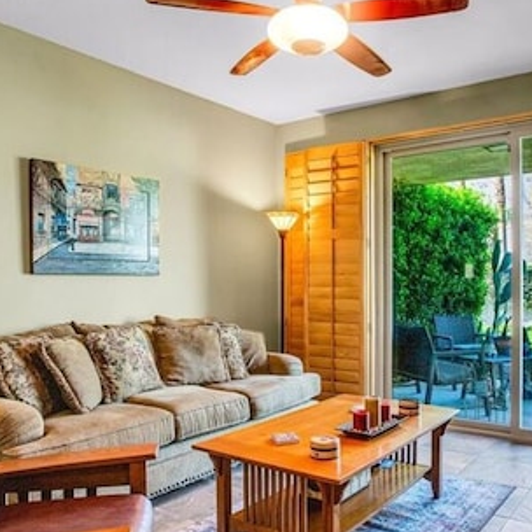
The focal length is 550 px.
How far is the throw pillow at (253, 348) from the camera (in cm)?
414.5
